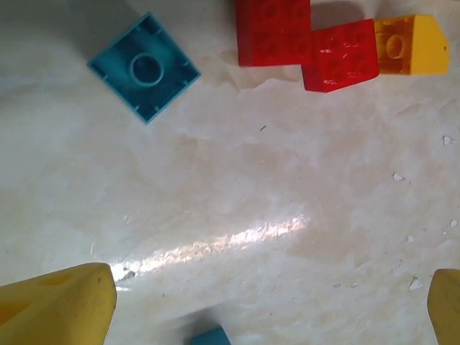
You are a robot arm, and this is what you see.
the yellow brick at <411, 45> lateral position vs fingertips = Right: 73 millimeters.
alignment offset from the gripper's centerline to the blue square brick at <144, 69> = Left: 52 millimeters, up: 39 millimeters.
